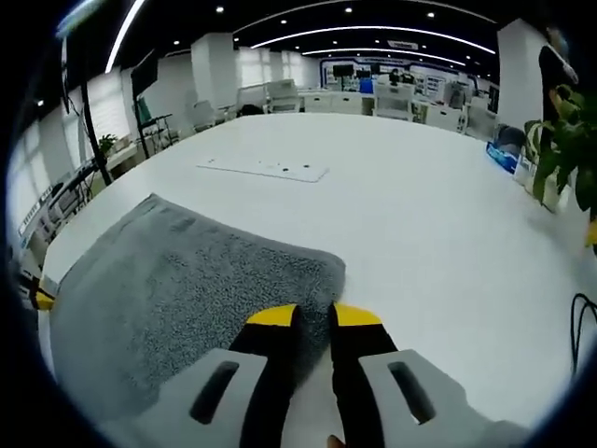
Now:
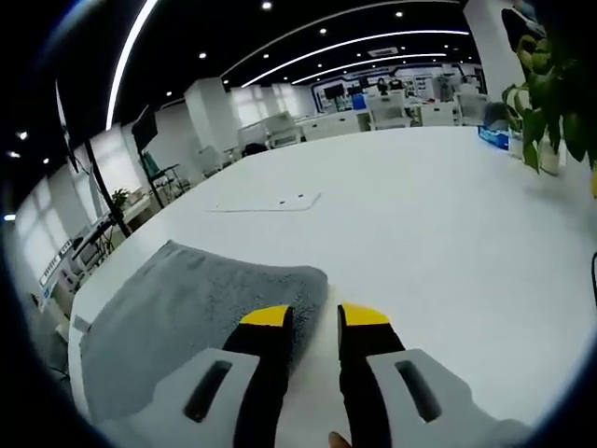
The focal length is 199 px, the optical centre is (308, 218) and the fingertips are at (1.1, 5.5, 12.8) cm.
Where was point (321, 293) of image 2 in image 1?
[336, 282]
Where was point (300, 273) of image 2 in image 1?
[310, 256]
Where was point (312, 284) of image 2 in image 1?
[325, 271]
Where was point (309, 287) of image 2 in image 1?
[320, 274]
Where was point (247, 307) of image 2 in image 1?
[248, 290]
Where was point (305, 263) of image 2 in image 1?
[315, 246]
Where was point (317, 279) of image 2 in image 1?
[330, 266]
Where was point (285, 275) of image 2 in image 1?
[292, 256]
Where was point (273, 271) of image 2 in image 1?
[278, 248]
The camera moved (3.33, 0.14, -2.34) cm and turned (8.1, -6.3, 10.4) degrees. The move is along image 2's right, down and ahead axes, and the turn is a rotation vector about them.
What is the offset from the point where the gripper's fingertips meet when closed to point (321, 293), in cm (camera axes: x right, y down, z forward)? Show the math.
Same point in image 1: (336, 282)
Lens distortion: small
With the camera's turn undone = (336, 282) rotated by (-8.1, 6.3, -10.4) degrees = (376, 308)
Disparity in x = 376 − 321 = 55 px
Pixels from centre = 376 − 308 = 68 px
Depth = (focal length × move right − pixels from centre × move ahead) / disparity = (199 × 3.33 − 68 × (-2.34)) / 55 = (662.67 − (-159.12)) / 55 = 821.79 / 55 = 14.9 cm
Right of the camera ≈ 1.0 cm
Down from the camera ≈ 5.9 cm
From the fingertips = (right, down, depth) − fingertips = (1.0, 5.9, 14.9) − (1.1, 5.5, 12.8) = (-0.1, 0.4, 2.1) cm
Between the fingers? no
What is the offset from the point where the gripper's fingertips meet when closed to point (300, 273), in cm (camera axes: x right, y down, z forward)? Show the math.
Same point in image 1: (310, 256)
Lens distortion: small
With the camera's turn undone = (310, 256) rotated by (-8.1, 6.3, -10.4) degrees = (342, 283)
Disparity in x = 342 − 300 = 42 px
Pixels from centre = 342 − 308 = 34 px
Depth = (focal length × move right − pixels from centre × move ahead) / disparity = (199 × 3.33 − 34 × (-2.34)) / 42 = (662.67 − (-79.56)) / 42 = 742.23 / 42 = 17.7 cm
Right of the camera = (x − centre x) × depth / focal length = (300 − 308) × 17.7 / 199 = -0.7 cm
Down from the camera = (y − centre y) × depth / focal length = (273 − 218) × 17.7 / 199 = 4.9 cm
From the fingertips = (right, down, depth) − fingertips = (-0.7, 4.9, 17.7) − (1.1, 5.5, 12.8) = (-1.8, -0.6, 4.9) cm
Between the fingers? no
